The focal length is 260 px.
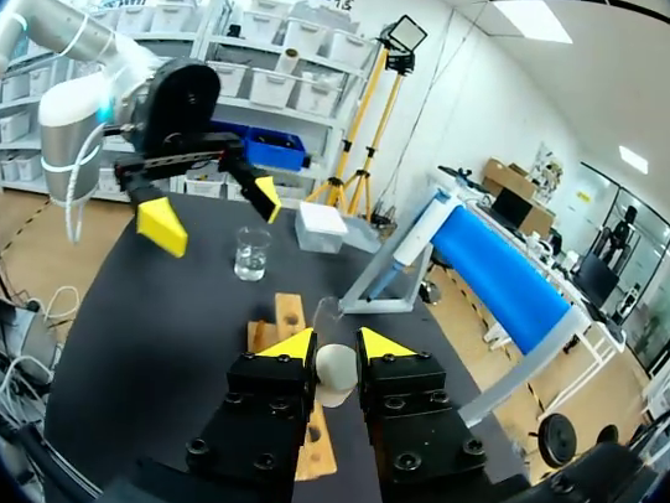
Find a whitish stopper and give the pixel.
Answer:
(333, 369)

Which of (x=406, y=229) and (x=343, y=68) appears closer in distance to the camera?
(x=406, y=229)

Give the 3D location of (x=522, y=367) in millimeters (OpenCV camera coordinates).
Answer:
(183, 118, 191)

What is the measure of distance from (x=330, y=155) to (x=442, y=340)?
200.7 centimetres

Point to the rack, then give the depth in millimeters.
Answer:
(290, 320), 340 millimeters

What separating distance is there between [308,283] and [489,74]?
10.655 feet

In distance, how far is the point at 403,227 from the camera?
40.6 cm

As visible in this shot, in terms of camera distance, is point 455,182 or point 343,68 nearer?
point 343,68

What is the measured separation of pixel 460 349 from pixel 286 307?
1642mm

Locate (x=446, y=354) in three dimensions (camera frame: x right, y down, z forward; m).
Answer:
(0.216, 0.205, 0.451)

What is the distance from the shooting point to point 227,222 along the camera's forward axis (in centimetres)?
61.4

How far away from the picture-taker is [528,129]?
8.833ft

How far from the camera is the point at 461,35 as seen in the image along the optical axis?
1.802m

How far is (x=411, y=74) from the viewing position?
2023mm

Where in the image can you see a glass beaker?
(253,253)

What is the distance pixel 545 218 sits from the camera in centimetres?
256.8

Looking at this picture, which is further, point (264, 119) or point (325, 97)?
point (264, 119)

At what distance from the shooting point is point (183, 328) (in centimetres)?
33.9

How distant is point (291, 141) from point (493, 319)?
231.8 cm

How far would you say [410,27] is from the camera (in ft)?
3.802
